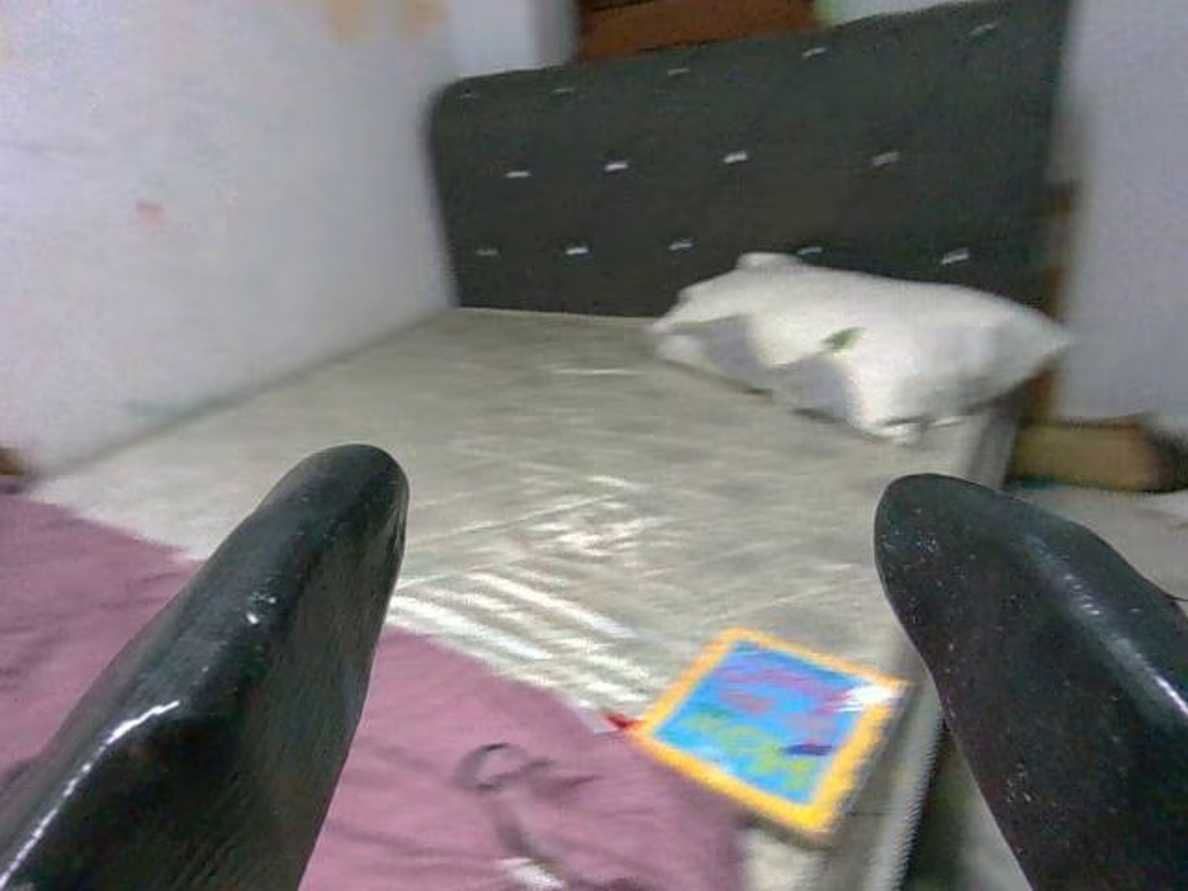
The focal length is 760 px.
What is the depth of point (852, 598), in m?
0.742
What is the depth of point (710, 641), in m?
0.705
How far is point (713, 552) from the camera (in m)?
0.834
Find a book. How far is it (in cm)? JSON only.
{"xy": [773, 726], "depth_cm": 58.6}
